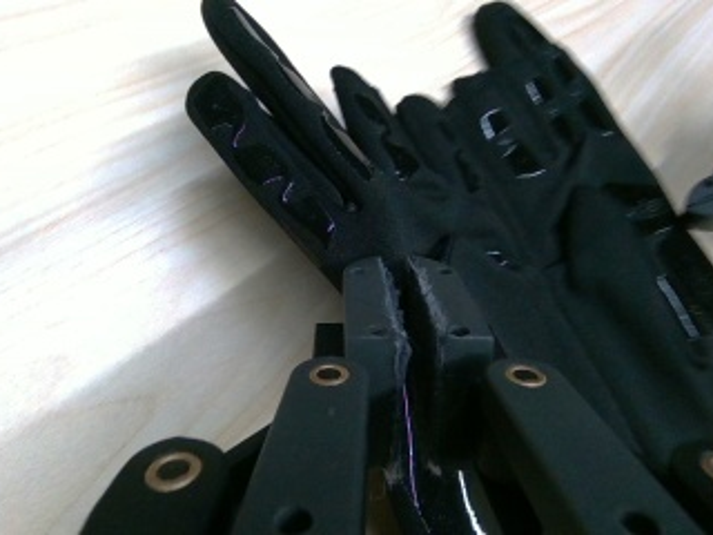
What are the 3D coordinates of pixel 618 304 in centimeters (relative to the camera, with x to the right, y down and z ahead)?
(10.5, 1.5, 19.3)

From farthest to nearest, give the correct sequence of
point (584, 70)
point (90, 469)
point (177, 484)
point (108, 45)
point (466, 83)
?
point (584, 70), point (466, 83), point (108, 45), point (90, 469), point (177, 484)

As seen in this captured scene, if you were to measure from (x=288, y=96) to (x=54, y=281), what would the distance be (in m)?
0.08

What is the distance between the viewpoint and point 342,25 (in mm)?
196

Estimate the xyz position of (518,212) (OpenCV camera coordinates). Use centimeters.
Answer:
(6.6, -2.2, 19.7)

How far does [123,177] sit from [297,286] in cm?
5.9

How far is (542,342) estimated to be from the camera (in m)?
0.17

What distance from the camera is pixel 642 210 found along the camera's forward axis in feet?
0.71

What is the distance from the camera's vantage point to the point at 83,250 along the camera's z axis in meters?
0.13

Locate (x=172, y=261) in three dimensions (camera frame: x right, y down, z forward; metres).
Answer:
(-0.051, -0.002, 0.135)

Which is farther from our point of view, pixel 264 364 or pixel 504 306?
pixel 504 306

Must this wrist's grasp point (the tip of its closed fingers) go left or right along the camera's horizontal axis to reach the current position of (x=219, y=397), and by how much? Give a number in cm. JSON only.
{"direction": "left", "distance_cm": 4.5}

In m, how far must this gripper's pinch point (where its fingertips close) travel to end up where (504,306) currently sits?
0.07

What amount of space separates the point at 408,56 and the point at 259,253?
0.11m

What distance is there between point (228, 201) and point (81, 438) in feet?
0.24

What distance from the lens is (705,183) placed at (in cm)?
19.2

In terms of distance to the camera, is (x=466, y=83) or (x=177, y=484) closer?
(x=177, y=484)

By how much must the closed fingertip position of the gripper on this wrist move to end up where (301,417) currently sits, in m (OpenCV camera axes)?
(-0.016, 0.012, -0.050)

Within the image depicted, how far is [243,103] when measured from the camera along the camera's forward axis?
13.4cm

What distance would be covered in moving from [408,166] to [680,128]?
0.556ft

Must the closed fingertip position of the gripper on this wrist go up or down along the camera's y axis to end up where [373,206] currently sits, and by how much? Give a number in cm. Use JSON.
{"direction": "up", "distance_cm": 2.5}

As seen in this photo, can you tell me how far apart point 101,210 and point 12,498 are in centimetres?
7.2

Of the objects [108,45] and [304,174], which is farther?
[108,45]

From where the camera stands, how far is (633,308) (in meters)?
0.19

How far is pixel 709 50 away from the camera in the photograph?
0.30m

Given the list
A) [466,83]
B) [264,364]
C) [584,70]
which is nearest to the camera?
[264,364]

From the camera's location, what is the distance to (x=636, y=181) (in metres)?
0.22
